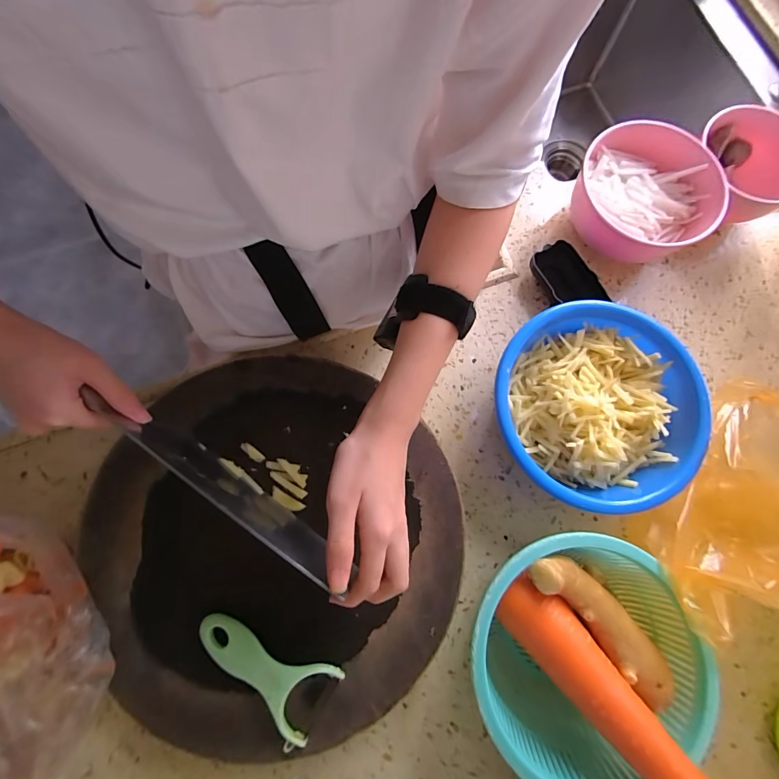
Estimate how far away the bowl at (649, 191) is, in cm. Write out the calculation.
Opposite edges: (571, 196), (730, 196)
Real span ≈ 18.4 cm
Span in the image = 730 - 571 = 159 px
Focal length ≈ 380 px
Distance from the camera = focal length · real span / span in the image = 380 · 18.4 / 159 = 44.0 cm
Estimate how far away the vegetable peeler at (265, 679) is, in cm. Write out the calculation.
Opposite edges: (217, 613), (336, 680)
Real span ≈ 11.1 cm
Span in the image = √((336 - 217)² + (680 - 613)²) = 137 px
Distance from the camera = focal length · real span / span in the image = 380 · 11.1 / 137 = 30.8 cm
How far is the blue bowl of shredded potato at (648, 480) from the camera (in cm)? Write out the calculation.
Opposite edges: (495, 408), (711, 408)
Real span ≈ 21.9 cm
Span in the image = 711 - 495 = 216 px
Distance from the camera = focal length · real span / span in the image = 380 · 21.9 / 216 = 38.5 cm
